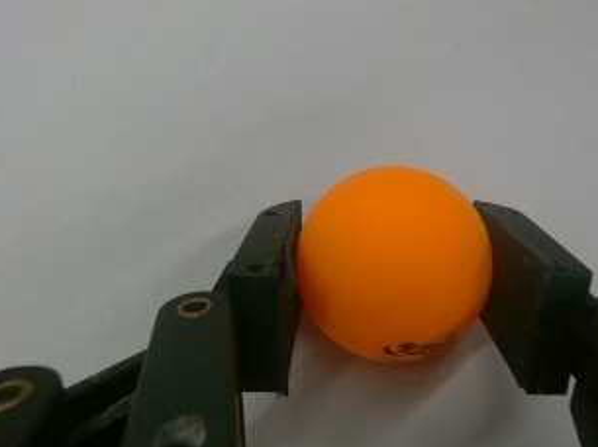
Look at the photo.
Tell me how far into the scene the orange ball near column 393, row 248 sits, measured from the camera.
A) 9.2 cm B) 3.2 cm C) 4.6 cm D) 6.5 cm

D

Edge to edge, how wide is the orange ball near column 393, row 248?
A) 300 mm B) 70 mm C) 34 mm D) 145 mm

C

